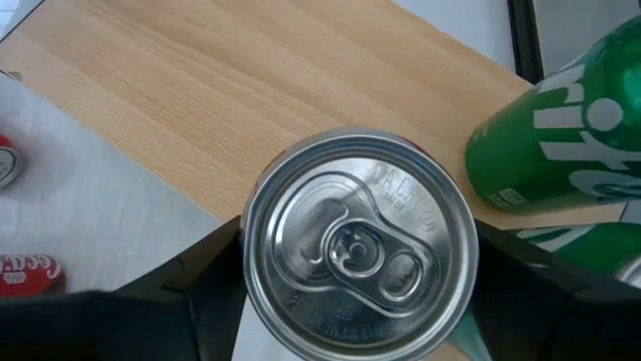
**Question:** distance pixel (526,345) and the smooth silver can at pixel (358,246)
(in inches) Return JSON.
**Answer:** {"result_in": 1.7}

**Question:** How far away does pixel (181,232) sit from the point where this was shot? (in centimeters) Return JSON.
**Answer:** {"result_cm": 33.9}

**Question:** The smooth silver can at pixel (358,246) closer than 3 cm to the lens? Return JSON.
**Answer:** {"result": false}

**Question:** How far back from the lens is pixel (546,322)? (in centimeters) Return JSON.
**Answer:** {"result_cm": 6.7}

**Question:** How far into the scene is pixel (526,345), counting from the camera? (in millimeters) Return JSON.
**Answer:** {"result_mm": 73}

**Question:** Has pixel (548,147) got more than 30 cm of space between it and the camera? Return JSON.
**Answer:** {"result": false}

